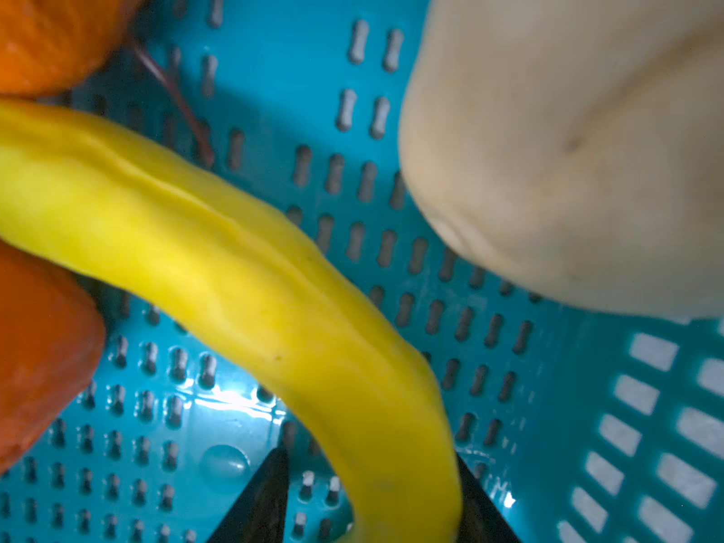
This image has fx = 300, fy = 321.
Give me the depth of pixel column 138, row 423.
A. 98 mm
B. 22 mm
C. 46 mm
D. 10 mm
A
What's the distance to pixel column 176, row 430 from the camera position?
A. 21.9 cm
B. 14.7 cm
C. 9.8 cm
C
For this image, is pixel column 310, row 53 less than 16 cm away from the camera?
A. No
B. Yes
B
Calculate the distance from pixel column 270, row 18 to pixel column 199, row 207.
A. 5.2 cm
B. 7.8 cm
A
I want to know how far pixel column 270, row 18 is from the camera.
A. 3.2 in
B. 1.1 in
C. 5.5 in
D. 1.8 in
A
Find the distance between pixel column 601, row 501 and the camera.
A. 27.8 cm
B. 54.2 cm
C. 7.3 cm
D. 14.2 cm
C
